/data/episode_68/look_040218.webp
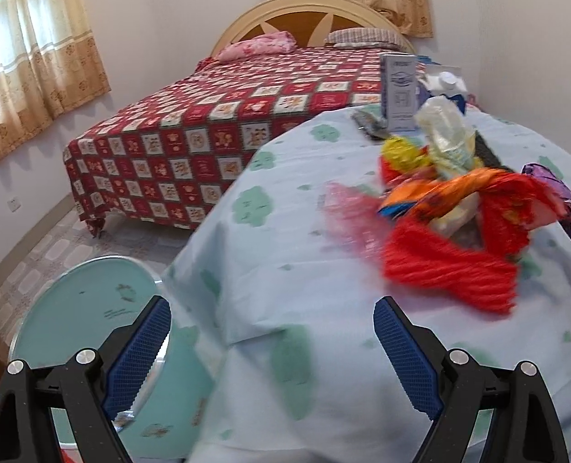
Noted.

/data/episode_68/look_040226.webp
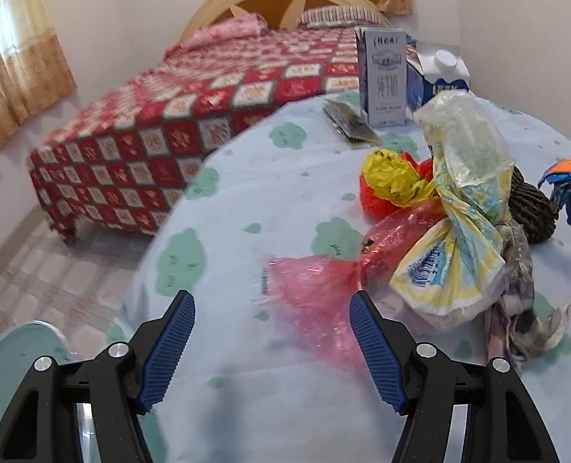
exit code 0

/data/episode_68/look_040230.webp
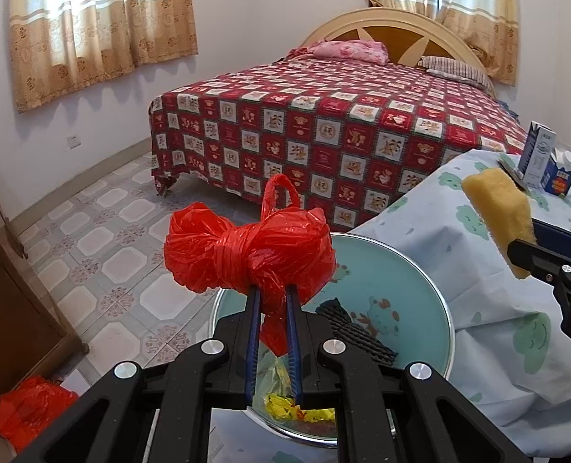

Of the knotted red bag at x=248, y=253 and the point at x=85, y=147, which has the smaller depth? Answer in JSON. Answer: {"answer": "knotted red bag at x=248, y=253"}
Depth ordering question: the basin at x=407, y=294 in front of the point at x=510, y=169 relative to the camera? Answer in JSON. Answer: {"answer": true}
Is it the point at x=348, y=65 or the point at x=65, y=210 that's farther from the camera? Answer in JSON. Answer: {"answer": "point at x=348, y=65"}
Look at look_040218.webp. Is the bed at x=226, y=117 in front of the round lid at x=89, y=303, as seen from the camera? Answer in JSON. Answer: {"answer": false}
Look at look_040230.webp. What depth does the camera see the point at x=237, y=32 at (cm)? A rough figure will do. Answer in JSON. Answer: {"answer_cm": 229}
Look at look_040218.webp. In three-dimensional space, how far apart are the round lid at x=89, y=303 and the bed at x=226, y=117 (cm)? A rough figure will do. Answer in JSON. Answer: {"answer_cm": 58}
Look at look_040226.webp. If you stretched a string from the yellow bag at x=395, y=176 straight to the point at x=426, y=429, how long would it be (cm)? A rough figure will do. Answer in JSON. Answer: {"answer_cm": 15}
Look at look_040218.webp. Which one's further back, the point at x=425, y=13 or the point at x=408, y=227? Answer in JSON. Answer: {"answer": "point at x=425, y=13"}
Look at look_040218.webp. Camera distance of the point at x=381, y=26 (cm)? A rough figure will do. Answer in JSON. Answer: {"answer_cm": 182}
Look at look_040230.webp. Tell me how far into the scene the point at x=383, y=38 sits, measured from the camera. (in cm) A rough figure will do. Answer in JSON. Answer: {"answer_cm": 201}
